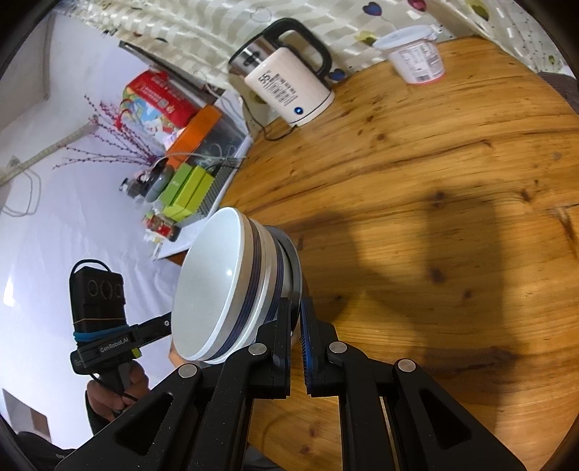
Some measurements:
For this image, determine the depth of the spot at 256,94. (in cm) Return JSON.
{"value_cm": 63.2}
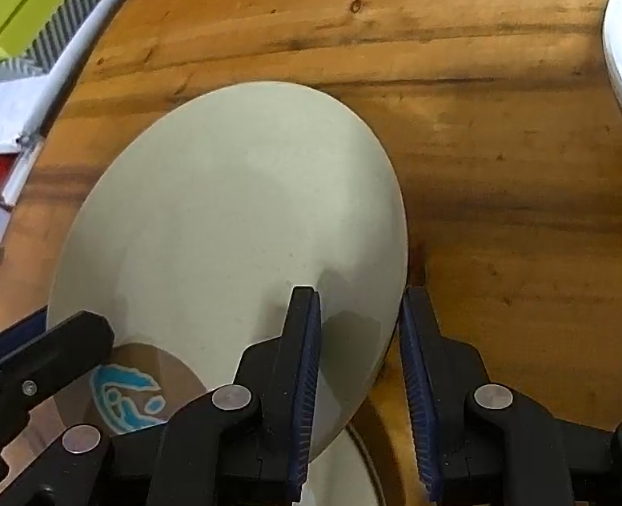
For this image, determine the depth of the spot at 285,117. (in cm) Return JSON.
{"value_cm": 15.9}
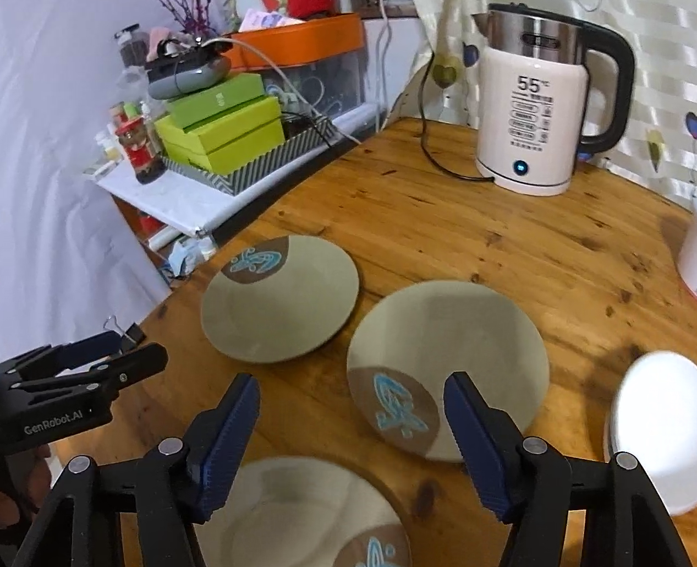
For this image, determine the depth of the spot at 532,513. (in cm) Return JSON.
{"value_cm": 4.8}
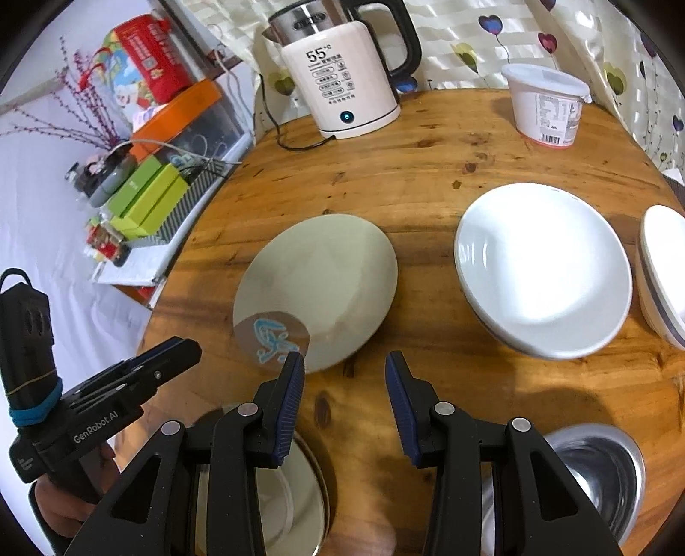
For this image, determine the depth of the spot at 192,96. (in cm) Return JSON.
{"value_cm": 41.1}
